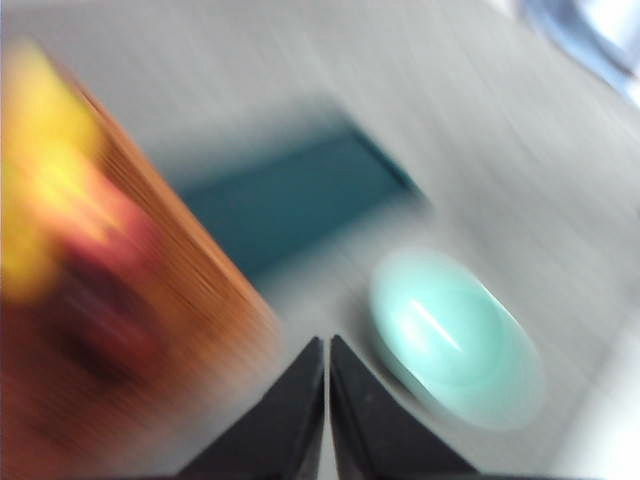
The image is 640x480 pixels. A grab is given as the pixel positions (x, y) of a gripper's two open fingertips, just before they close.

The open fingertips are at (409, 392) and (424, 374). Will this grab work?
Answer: Yes

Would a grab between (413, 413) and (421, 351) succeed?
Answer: Yes

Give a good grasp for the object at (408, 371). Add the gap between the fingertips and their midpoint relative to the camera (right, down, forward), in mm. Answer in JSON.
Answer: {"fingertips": [[398, 390], [426, 373]], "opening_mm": 33, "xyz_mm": [74, 123, 397]}

